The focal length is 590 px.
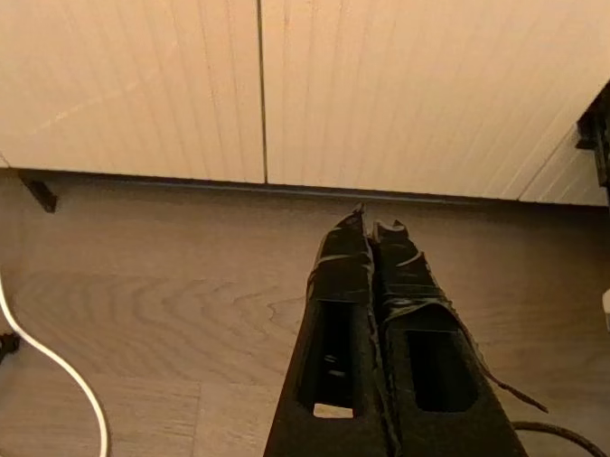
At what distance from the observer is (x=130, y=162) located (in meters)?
0.671

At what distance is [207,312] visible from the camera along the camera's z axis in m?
0.783

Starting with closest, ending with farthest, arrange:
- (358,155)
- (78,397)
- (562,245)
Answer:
1. (358,155)
2. (78,397)
3. (562,245)

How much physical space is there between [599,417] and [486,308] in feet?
0.629

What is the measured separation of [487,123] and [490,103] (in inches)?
1.31

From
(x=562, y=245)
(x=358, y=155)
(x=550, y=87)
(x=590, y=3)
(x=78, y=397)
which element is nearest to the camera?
(x=590, y=3)

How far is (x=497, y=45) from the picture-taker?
47.6 centimetres

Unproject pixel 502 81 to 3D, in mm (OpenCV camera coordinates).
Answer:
(170, -126, 518)

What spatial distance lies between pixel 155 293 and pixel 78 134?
0.836 ft

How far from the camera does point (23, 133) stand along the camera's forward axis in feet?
2.044

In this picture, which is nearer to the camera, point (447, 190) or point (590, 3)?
point (590, 3)

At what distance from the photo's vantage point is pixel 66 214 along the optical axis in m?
0.841

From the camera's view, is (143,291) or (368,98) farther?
(143,291)

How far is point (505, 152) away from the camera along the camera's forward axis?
617mm

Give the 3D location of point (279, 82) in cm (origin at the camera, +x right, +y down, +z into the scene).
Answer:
(-2.3, -12.8, 53.0)

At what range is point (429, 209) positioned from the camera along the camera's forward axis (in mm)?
849

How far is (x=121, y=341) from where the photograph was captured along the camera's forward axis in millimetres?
762

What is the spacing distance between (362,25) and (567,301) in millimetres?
519

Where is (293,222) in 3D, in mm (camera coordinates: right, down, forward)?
(-18, -8, 846)

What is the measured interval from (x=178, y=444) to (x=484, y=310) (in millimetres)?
430

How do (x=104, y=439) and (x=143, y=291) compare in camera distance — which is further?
(x=143, y=291)

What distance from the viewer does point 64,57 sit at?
51.1cm

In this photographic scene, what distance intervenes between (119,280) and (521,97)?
551 mm
